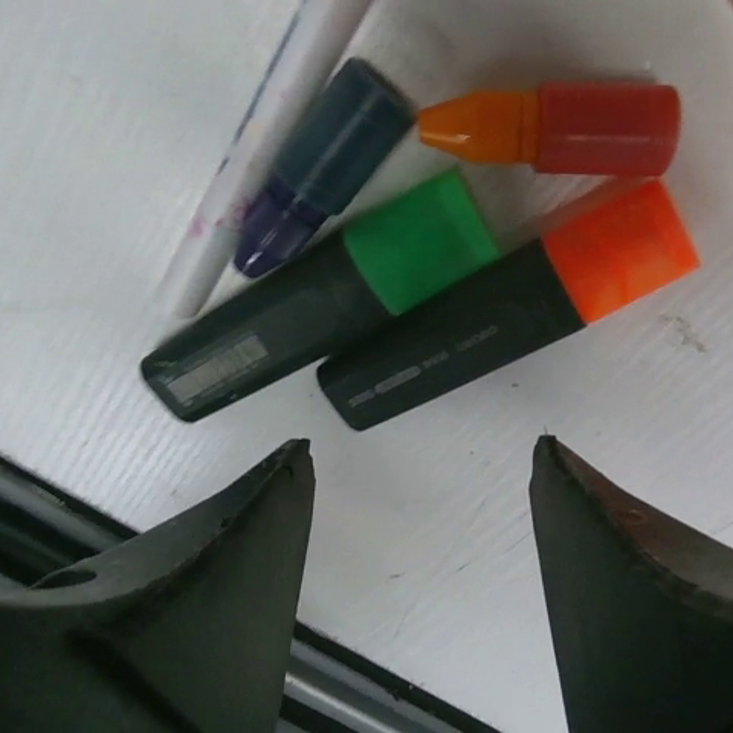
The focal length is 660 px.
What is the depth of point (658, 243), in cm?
15.9
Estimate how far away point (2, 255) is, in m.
0.181
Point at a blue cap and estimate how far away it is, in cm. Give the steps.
Pixel: (361, 118)
Endpoints: (237, 267), (388, 82)
Size in the image = √((388 - 237)² + (267 - 82)²) = 239 px
Actual size ≈ 5.8 cm
Depth = focal length · actual size / size in the image = 660 · 5.8 / 239 = 16.0 cm
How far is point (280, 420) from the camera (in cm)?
20.3
